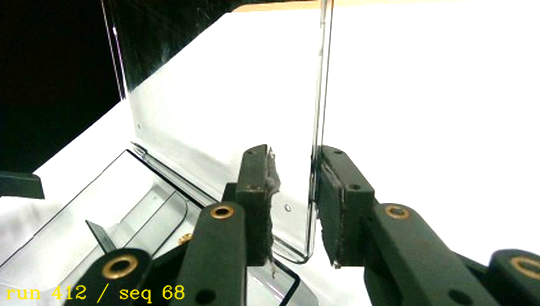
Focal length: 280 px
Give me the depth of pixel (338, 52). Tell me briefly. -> The camera is separated from pixel (338, 52) by 277mm.
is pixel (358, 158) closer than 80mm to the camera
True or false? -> false
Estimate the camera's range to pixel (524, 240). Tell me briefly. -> The camera depth at pixel (524, 240) is 126mm.
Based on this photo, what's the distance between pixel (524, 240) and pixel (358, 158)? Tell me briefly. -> The estimated distance from pixel (358, 158) to pixel (524, 240) is 91mm.
